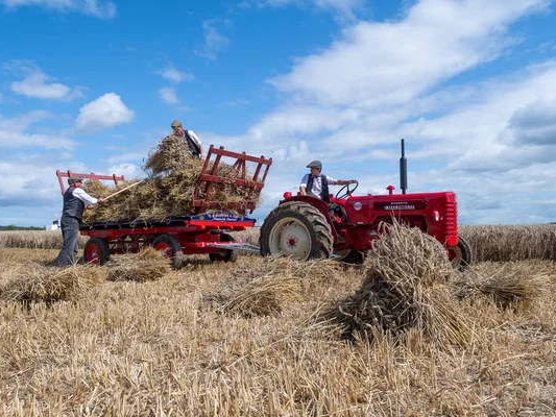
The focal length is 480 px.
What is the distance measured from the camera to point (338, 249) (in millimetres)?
7547

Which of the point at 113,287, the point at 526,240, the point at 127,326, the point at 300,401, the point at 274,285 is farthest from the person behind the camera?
the point at 526,240

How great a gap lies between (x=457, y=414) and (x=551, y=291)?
3.46m

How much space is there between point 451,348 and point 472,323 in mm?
429

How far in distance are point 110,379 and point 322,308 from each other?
6.01 ft

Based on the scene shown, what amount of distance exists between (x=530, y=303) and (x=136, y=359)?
344 centimetres

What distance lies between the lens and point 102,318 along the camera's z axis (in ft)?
14.0

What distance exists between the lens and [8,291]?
5.38 m

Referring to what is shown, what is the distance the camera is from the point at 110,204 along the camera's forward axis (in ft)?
31.3

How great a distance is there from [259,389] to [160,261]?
5582mm

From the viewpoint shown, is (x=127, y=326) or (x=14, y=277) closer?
(x=127, y=326)

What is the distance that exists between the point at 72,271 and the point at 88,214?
15.1 ft

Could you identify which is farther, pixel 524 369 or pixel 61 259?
pixel 61 259

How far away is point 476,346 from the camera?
131 inches

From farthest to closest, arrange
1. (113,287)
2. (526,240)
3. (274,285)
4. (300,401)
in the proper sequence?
(526,240) > (113,287) > (274,285) > (300,401)

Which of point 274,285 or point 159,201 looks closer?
point 274,285

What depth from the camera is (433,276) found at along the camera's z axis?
3.67m

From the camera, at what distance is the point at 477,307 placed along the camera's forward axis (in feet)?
13.7

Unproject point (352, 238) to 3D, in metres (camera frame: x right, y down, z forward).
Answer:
(1.15, 0.46, 7.40)

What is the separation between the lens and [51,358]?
339 centimetres

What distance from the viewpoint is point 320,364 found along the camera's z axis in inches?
111

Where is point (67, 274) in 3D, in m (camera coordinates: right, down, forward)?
(-2.42, 0.76, 5.47)

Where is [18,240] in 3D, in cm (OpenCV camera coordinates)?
(-1196, 147, 2189)
